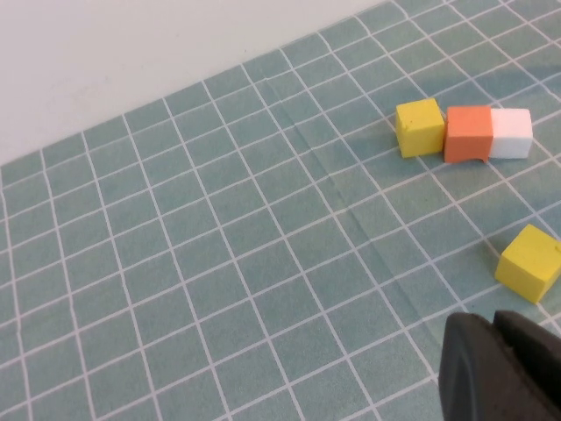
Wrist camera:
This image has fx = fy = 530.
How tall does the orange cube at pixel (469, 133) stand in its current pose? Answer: 4.2 cm
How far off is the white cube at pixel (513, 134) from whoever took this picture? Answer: 47.1 cm
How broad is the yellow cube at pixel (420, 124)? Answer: 4.4 cm
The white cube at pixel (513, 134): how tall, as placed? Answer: 3.4 cm
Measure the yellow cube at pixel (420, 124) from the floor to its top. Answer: 4.3 cm
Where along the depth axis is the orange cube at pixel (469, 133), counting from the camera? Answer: 47.1 cm
